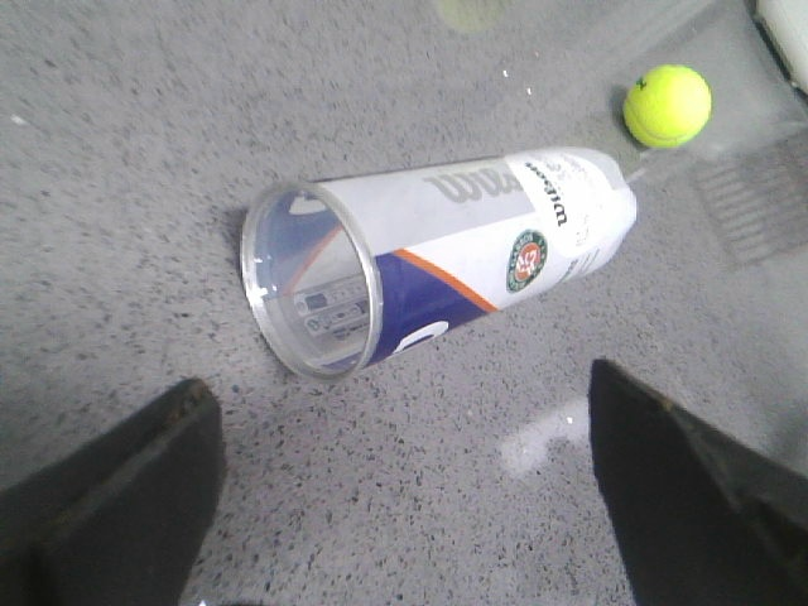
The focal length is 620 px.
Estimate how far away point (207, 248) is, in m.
0.249
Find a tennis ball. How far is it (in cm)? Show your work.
Position in the image: (665, 107)
Edges: (640, 78), (696, 134)
Span in pixels = √((696 − 640)² + (134 − 78)²) = 79 px
Real span ≈ 6.4 cm
Depth = focal length × real span ÷ span in pixels = 620 × 6.4 ÷ 79 = 50.2 cm
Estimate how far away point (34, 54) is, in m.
0.237
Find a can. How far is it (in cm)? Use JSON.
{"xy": [362, 268], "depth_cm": 20.1}
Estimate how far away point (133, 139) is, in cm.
24.8
